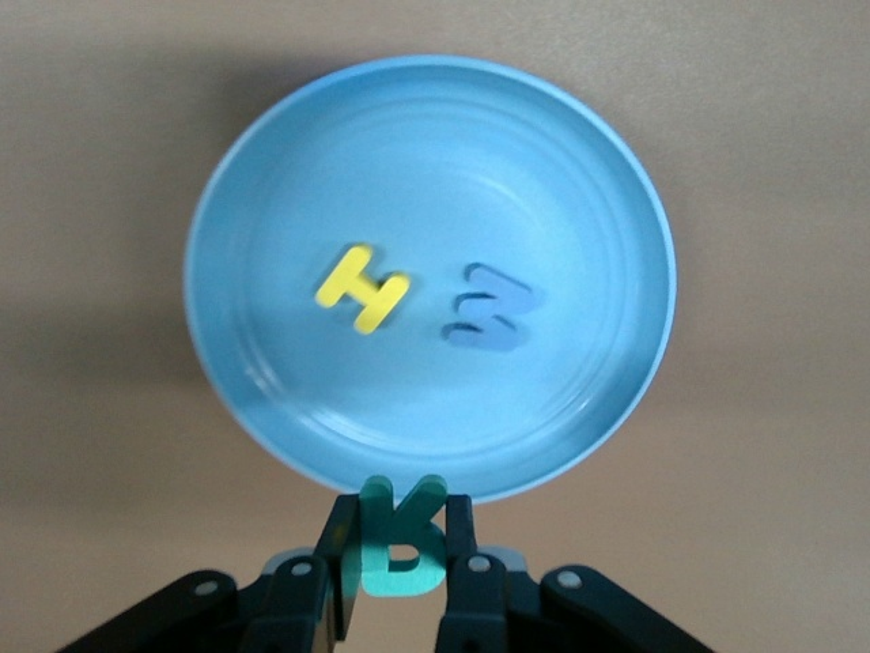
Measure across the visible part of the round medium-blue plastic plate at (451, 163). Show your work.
Real span: about 19.2 cm
Opposite edges: (187, 263), (674, 289)
Span in pixels = sqrt((674 - 187)^2 + (289 - 263)^2) = 488 px
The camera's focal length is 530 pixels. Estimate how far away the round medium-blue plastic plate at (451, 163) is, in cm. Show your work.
Depth = focal length * real span / span in pixels = 530 * 19.2 / 488 = 20.9 cm
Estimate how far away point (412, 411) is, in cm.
25.4
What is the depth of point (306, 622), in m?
0.091
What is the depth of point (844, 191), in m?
0.216
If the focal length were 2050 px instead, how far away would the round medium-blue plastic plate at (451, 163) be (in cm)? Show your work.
Depth = focal length * real span / span in pixels = 2050 * 19.2 / 488 = 80.7 cm
